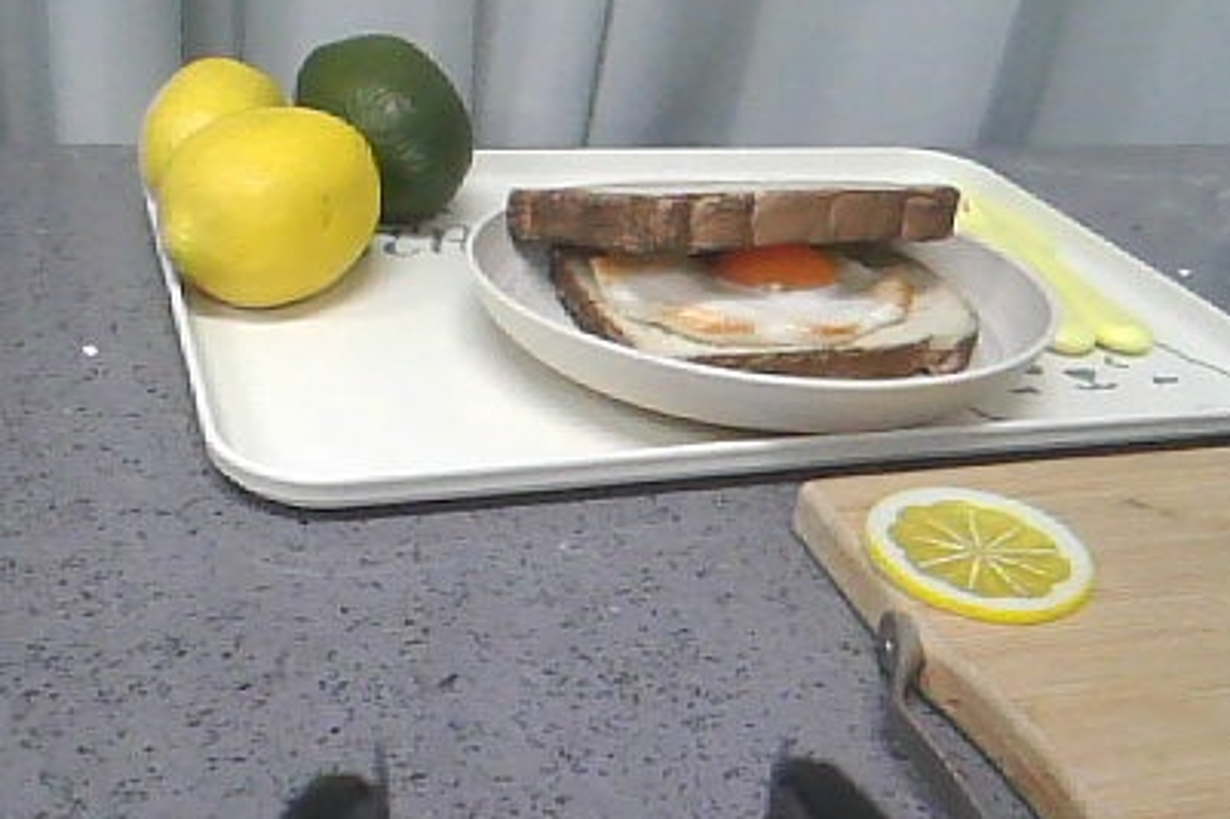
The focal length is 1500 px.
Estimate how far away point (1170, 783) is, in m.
0.320
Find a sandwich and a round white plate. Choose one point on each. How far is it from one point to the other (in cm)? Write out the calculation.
Sandwich: at (771, 280), depth ≈ 49.2 cm
Round white plate: at (1010, 302), depth ≈ 52.1 cm
Difference across the image ≈ 8.6 cm
Depth difference = 52.1 − 49.2 = 2.9 cm
Total distance = √(difference across the image² + depth difference²) = √(8.6² + 2.9²) = 9.1 cm
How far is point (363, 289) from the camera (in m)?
0.536
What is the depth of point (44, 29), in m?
0.648
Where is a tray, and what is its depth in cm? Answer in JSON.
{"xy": [375, 394], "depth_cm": 46.8}
